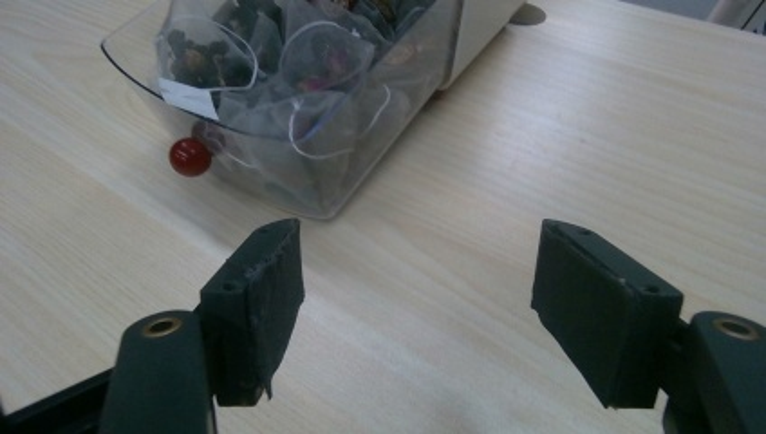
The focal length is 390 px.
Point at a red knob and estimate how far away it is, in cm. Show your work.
Position in the image: (190, 156)
Edge pixels: (190, 138), (190, 176)
Apparent span = 176 - 138 = 38 px
True span ~ 1.7 cm
Depth = focal length * true span / apparent span = 390 * 1.7 / 38 = 17.4 cm
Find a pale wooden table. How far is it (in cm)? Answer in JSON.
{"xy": [622, 136], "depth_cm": 24.1}
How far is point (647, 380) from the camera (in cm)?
7.0
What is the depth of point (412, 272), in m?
0.177
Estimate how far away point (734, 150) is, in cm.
23.5
